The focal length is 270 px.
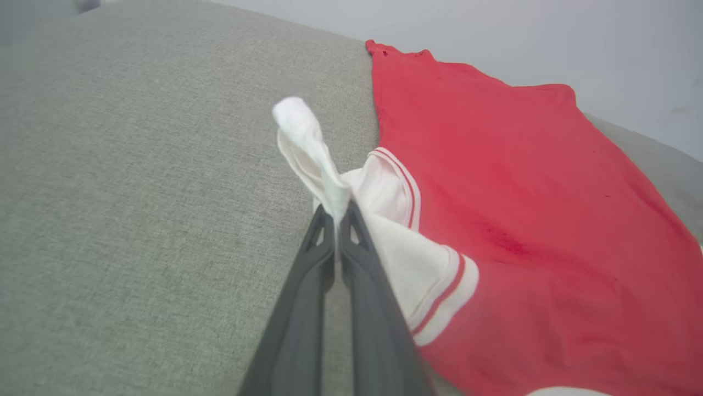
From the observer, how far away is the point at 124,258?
0.15 m

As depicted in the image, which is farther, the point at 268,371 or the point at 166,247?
the point at 166,247

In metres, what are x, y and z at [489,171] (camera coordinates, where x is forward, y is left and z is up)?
(0.254, -0.132, 0.016)

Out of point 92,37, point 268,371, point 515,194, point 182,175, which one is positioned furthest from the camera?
point 92,37

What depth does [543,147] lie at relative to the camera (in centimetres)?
29.8

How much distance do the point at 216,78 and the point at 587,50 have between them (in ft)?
2.34

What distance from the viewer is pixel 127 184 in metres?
0.17

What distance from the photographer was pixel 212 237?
0.16 metres

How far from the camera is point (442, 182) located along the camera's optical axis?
0.23 metres

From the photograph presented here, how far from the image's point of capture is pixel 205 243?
16.1 cm

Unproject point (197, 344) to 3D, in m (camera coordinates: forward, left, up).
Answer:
(0.135, 0.078, -0.080)

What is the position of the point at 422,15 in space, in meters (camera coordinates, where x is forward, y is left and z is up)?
(0.535, -0.145, 0.350)

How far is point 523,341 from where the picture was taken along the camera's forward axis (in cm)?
16.3

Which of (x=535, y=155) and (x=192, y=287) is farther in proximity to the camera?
(x=535, y=155)

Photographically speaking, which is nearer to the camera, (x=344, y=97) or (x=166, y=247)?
(x=166, y=247)

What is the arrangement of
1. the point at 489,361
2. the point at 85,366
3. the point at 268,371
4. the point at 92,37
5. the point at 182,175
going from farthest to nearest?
the point at 92,37
the point at 182,175
the point at 489,361
the point at 85,366
the point at 268,371

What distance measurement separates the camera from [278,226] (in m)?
0.18

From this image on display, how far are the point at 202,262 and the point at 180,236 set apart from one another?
0.02 meters

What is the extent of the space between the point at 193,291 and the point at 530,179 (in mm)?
294

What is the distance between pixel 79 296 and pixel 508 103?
0.44 metres

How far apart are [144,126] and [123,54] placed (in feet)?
0.41

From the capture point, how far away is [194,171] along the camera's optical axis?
7.34 inches

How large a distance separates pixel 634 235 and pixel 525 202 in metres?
0.12
